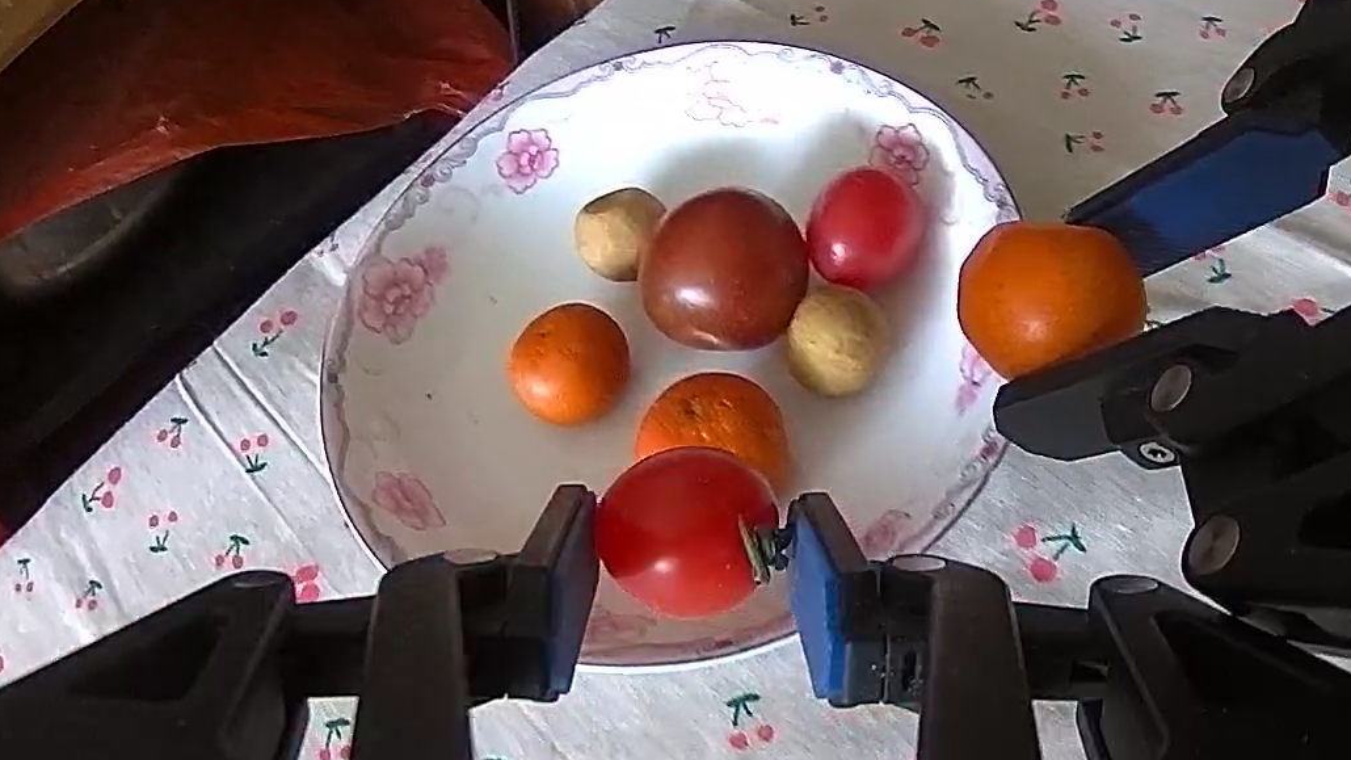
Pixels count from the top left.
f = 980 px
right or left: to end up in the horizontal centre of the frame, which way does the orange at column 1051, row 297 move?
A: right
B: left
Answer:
B
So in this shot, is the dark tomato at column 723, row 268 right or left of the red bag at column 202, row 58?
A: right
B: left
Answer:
A
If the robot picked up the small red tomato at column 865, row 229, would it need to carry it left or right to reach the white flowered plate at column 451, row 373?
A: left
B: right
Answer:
A
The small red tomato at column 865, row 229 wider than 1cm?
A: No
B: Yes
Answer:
B
